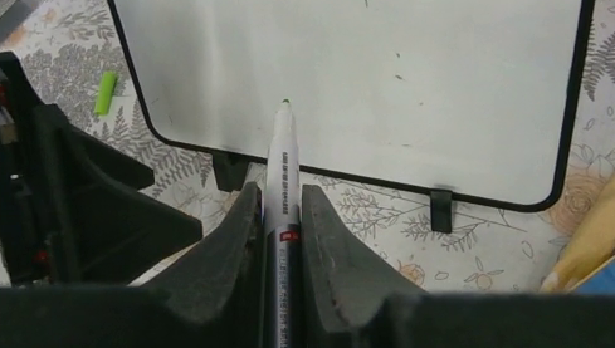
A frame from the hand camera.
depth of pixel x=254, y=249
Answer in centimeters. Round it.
10 cm.

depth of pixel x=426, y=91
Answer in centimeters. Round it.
30 cm.

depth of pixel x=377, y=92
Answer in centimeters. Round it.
32 cm.

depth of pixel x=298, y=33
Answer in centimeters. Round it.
32 cm.

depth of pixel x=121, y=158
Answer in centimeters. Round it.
34 cm.

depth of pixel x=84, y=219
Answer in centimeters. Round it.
25 cm.

